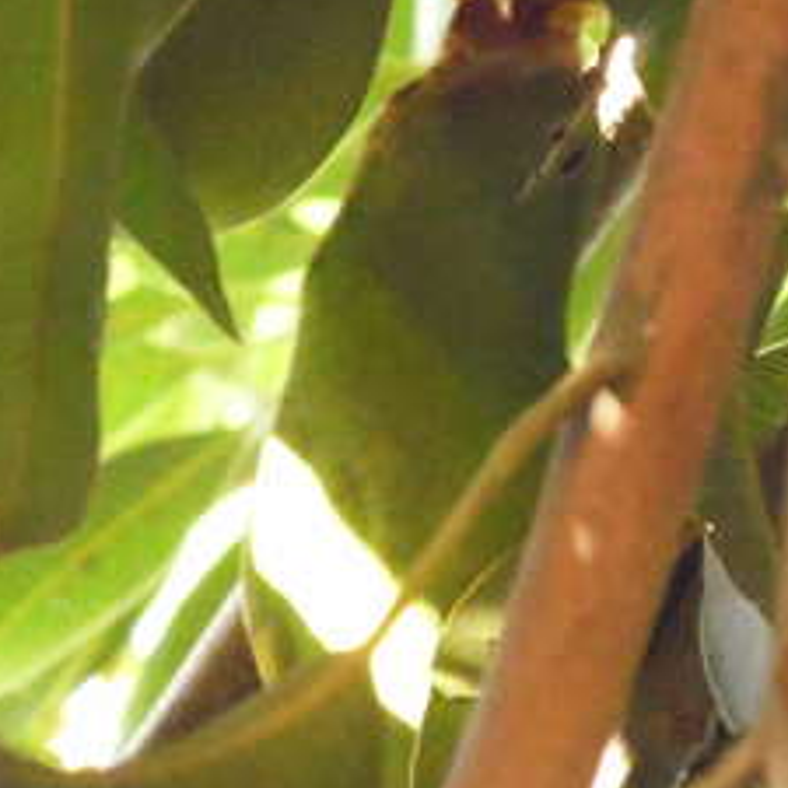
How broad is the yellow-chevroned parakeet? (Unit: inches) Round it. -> Approx. 3 inches.
